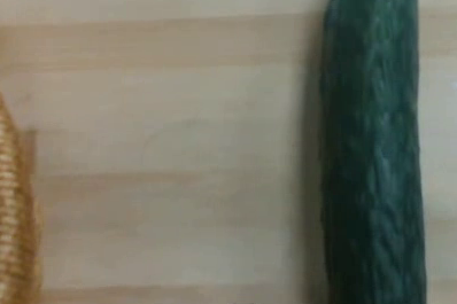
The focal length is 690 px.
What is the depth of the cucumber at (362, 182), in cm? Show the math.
Real size ≈ 3.5 cm
Edges: (321, 184), (420, 180)
Size in the image = sqrt((420 - 321)^2 + (184 - 180)^2) = 99 px
Distance from the camera = focal length * real size / size in the image = 690 * 3.5 / 99 = 24.4 cm
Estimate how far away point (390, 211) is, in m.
0.231
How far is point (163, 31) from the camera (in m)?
0.295
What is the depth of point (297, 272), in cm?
26.8
